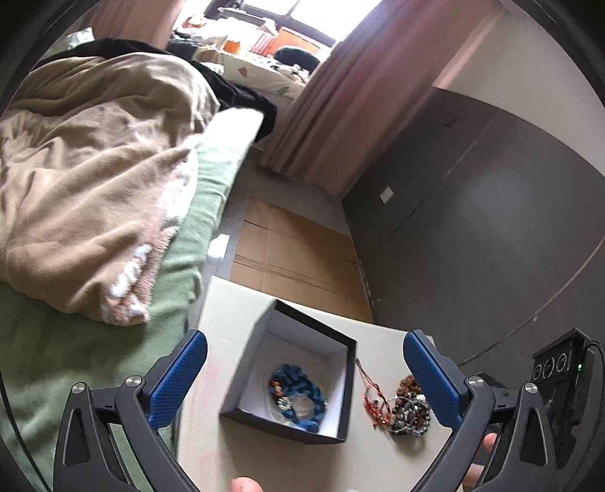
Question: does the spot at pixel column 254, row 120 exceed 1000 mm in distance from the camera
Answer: Nope.

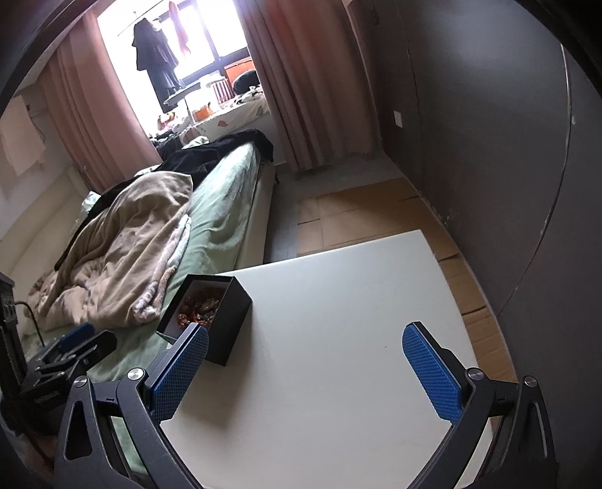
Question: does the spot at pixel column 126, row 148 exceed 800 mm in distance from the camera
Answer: Yep.

